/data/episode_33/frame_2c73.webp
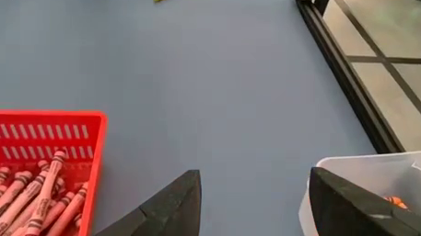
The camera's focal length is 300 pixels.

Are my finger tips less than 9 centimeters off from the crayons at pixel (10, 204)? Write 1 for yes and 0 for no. 0
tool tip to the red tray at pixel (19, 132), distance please 23.5 centimeters
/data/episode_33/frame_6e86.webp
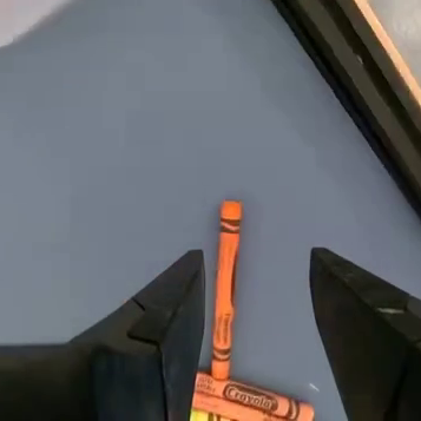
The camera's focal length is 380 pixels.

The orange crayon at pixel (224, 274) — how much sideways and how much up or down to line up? 0.8 centimeters to the left; 3.4 centimeters down
